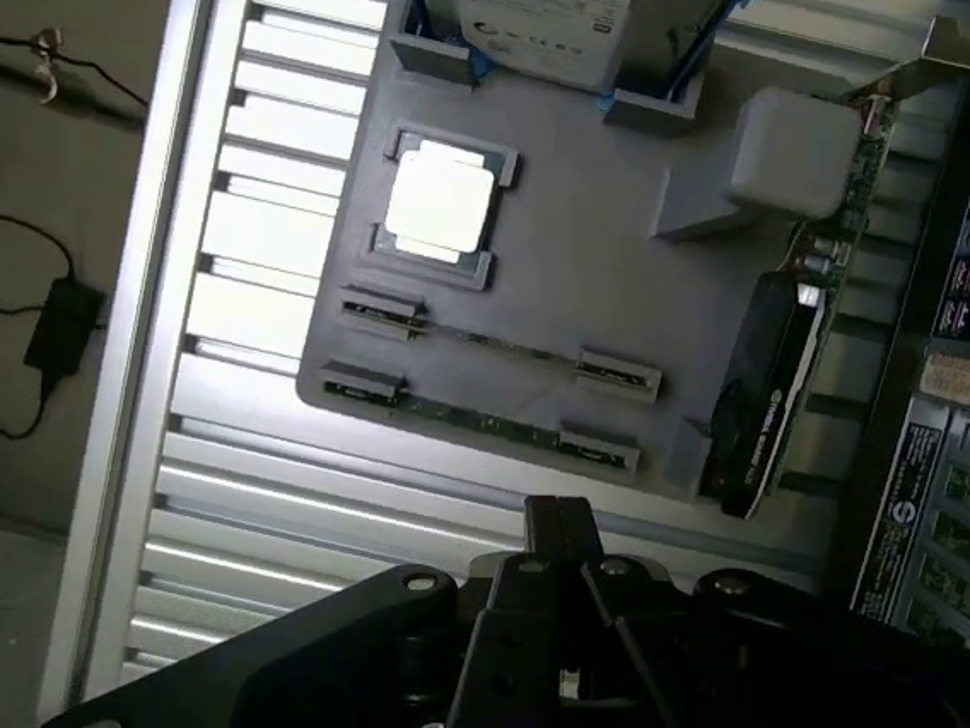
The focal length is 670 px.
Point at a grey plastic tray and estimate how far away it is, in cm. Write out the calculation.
Position in the image: (579, 275)
Edges: (510, 455), (597, 107)
Size in the image = sqrt((597 - 510)^2 + (455 - 107)^2) = 359 px
Physical size: about 16.5 cm
Depth = focal length * physical size / size in the image = 670 * 16.5 / 359 = 30.8 cm
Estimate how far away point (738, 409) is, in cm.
26.0
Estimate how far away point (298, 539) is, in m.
0.33
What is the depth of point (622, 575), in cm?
10.9
